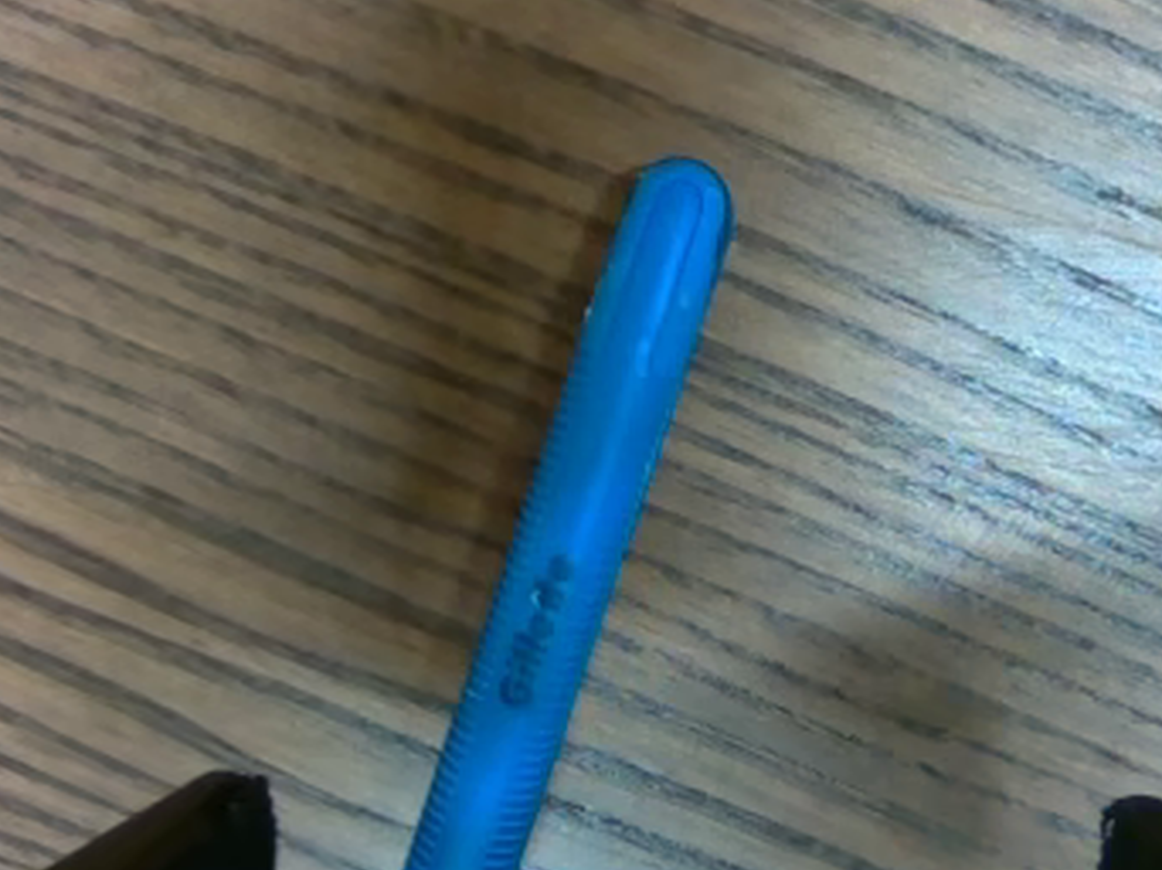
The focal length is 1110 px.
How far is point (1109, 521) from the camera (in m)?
0.113
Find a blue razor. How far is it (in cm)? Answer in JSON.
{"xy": [657, 276], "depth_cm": 10.1}
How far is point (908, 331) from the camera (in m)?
0.112
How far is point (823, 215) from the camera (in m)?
0.111
